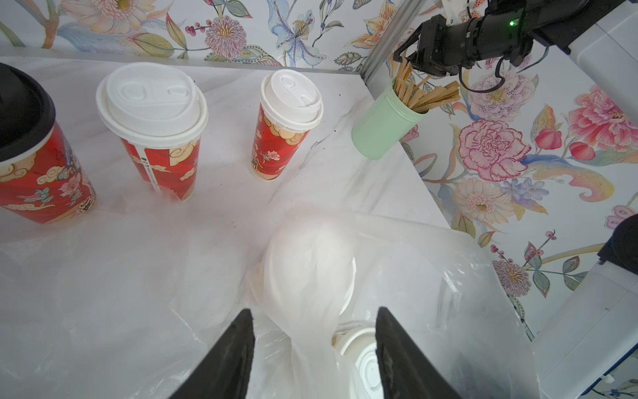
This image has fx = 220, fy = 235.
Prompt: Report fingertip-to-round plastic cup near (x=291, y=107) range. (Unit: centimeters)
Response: Distance is 23.4 cm.

